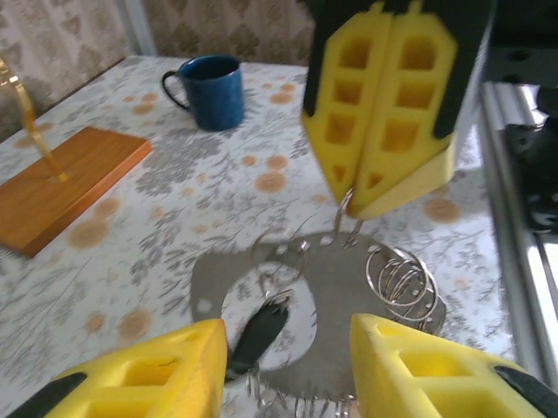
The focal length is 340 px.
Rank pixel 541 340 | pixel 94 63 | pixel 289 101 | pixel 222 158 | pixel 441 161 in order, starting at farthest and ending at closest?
pixel 94 63 > pixel 289 101 > pixel 222 158 > pixel 541 340 > pixel 441 161

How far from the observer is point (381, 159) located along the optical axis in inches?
4.17

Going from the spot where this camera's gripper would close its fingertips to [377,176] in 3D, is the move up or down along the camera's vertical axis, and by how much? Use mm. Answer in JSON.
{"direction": "up", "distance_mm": 45}

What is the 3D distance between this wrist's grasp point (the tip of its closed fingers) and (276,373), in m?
0.198

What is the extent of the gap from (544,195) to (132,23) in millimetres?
824

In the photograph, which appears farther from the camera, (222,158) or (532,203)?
(222,158)

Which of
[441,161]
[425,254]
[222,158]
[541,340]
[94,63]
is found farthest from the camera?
[94,63]

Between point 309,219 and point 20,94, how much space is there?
32.6 centimetres

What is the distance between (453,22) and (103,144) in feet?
1.617

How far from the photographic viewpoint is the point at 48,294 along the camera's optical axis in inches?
12.99

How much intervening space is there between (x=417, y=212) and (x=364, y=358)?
0.329m

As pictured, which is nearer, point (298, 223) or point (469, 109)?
point (469, 109)

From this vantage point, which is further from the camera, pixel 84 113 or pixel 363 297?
pixel 84 113

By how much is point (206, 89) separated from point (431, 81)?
1.352 feet

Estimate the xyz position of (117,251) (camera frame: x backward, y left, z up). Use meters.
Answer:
(-0.363, 0.177, -0.045)

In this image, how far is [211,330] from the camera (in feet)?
0.268

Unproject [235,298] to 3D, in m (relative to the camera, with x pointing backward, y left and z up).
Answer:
(-0.316, 0.043, -0.083)

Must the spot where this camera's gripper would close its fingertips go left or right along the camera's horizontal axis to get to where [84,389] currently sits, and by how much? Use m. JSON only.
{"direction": "left", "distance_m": 0.037}

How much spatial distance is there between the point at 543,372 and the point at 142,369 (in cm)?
30.9

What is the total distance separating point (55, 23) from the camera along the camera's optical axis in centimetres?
60.2

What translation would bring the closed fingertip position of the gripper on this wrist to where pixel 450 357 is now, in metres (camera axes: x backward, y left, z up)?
(0.025, -0.032, 0.004)

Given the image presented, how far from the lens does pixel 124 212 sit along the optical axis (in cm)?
40.5

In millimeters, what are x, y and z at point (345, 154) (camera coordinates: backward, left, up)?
(-112, -21, 18)

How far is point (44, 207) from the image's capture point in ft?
1.292

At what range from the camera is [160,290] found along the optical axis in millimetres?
327

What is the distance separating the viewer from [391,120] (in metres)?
0.103

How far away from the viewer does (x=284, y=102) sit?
22.48 inches
